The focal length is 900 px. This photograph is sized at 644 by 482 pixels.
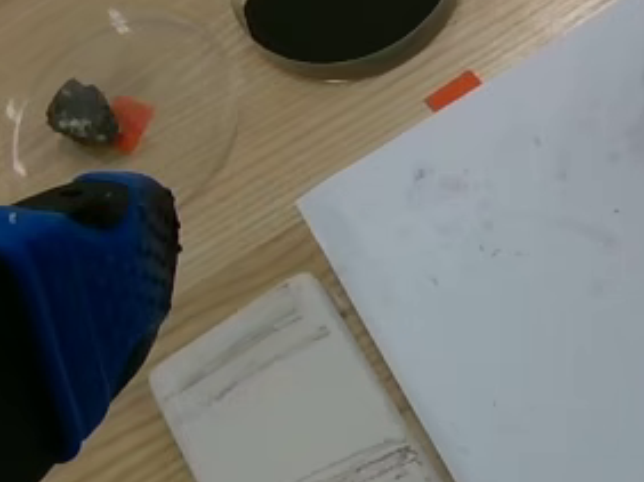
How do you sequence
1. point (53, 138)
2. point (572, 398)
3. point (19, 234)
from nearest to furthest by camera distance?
point (19, 234) → point (572, 398) → point (53, 138)

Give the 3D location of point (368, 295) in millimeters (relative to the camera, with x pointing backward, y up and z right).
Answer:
(-296, -18, 16)

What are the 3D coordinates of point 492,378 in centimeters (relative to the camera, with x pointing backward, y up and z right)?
(-27.4, -4.2, 5.3)

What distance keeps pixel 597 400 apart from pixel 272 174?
0.137 metres

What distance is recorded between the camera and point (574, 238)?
11.07 inches

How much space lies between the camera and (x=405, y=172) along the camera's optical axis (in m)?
0.309

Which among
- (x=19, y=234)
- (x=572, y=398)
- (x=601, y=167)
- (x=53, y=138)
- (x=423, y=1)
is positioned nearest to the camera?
(x=19, y=234)

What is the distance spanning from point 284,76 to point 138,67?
0.200ft

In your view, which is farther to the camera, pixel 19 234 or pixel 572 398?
pixel 572 398

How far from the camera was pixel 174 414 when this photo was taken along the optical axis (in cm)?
29.0

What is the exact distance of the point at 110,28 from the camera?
37.1 cm

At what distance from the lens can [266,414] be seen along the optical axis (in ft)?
0.919

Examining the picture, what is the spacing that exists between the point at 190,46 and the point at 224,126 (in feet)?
0.132

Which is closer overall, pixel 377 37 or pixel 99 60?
pixel 377 37

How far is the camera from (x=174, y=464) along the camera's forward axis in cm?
29.7

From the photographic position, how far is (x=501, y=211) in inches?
11.51

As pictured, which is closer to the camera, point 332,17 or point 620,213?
point 620,213

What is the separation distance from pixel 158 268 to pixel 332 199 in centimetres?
20.3

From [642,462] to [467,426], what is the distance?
5.3 cm

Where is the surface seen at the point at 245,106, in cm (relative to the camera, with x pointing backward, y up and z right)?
(-33.8, 5.0, -2.7)

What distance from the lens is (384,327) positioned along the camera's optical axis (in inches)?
11.45

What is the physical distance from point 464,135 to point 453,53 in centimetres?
3.4

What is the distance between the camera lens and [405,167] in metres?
0.309
